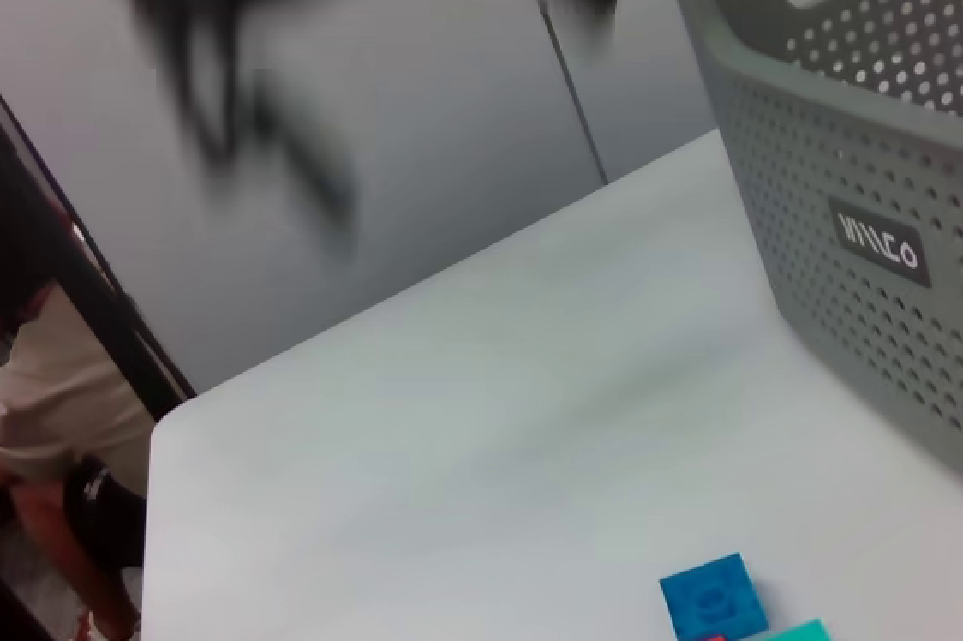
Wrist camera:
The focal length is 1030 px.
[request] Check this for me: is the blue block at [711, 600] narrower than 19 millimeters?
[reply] no
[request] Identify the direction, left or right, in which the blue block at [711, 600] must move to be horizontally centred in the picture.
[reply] left
